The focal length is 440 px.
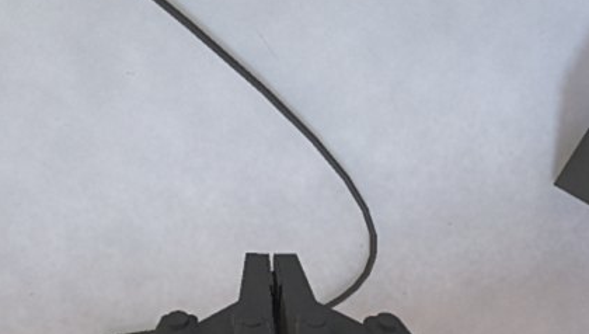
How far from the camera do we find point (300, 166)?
11.98 inches

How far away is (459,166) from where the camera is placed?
12.65 inches

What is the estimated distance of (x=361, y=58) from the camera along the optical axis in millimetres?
284

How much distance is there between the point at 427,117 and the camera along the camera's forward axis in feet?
1.000

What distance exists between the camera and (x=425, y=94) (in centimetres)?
29.9

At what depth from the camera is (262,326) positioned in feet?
0.291

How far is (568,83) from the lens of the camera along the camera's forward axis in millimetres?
311

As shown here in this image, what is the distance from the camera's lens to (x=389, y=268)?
0.344 metres

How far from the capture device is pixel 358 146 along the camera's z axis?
0.305 metres
